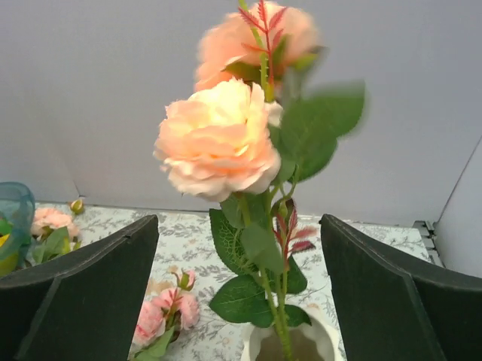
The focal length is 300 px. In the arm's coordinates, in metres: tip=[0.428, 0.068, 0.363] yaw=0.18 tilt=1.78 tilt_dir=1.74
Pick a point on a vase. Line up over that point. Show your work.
Vase: pixel (315, 341)
Going straight down, the gripper lands at: (246, 312)
Offset right in the image ≈ 0.050 m
Offset up in the image ≈ -0.003 m
Image right, in the arm's axes = (cos(yaw), sin(yaw)) = (cos(0.18), sin(0.18)) = (0.984, 0.179)
Image up, in the arm's axes = (-sin(yaw), cos(yaw)) = (-0.179, 0.984)
Move = offset right × image right + offset up × image up = 0.050 × (0.984, 0.179) + (-0.003) × (-0.179, 0.984) = (0.050, 0.006) m
Target = tip + move = (0.428, 0.068) + (0.050, 0.006) = (0.478, 0.074) m
Distance to move = √(0.050² + 0.006²) = 0.050 m
Lined up to begin with (within 0.02 m)? 0.050 ≥ 0.02, so no
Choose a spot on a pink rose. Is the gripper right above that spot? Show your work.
Pink rose: pixel (215, 146)
Going straight down, the gripper lands at: (246, 312)
Offset right in the image ≈ -0.009 m
Offset up in the image ≈ 0.014 m
Image right, in the arm's axes = (cos(yaw), sin(yaw)) = (cos(0.18), sin(0.18)) = (0.984, 0.179)
Image up, in the arm's axes = (-sin(yaw), cos(yaw)) = (-0.179, 0.984)
Move = offset right × image right + offset up × image up = -0.009 × (0.984, 0.179) + 0.014 × (-0.179, 0.984) = (-0.011, 0.012) m
Target = tip + move = (0.428, 0.068) + (-0.011, 0.012) = (0.417, 0.080) m
Distance to move = √((-0.011)² + 0.012²) = 0.016 m
Lined up (within 0.02 m)? 0.016 < 0.02, so yes
